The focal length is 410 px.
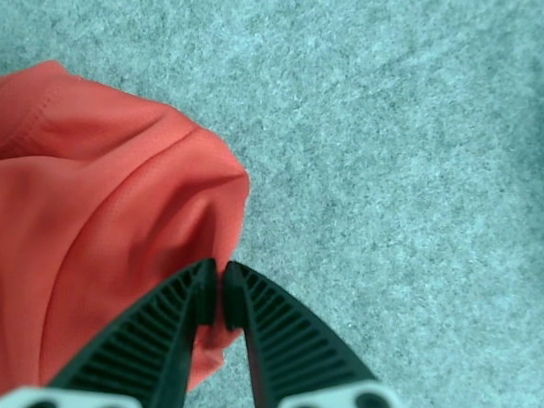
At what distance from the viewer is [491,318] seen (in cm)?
16.6

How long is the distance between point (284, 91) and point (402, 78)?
47 mm

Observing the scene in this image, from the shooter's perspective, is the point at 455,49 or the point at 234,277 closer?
the point at 234,277

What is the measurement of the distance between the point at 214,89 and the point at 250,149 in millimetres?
29

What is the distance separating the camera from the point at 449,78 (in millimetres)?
164

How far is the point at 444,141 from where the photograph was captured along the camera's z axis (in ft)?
0.540

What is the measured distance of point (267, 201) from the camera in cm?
17.0

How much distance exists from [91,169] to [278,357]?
0.093 m

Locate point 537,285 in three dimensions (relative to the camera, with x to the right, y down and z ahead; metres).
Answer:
(0.106, 0.032, 0.165)

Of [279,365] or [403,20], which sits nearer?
[279,365]

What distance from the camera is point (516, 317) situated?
166 mm

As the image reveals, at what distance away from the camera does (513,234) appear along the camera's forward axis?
0.164 m

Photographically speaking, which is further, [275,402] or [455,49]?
[455,49]

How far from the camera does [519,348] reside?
0.166 meters

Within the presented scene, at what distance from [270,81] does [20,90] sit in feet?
0.299

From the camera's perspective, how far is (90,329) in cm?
14.5

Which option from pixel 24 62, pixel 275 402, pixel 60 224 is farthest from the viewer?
pixel 24 62

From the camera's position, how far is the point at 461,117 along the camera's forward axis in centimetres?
16.4

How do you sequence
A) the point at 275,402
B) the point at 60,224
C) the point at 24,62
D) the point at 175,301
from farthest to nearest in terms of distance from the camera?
the point at 24,62 > the point at 60,224 > the point at 175,301 > the point at 275,402

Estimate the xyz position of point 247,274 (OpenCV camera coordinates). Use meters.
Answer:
(-0.007, 0.021, 0.124)

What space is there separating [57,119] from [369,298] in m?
0.135

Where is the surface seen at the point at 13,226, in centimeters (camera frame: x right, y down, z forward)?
(-9.1, 0.8, 14.6)

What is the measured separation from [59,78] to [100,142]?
27 millimetres
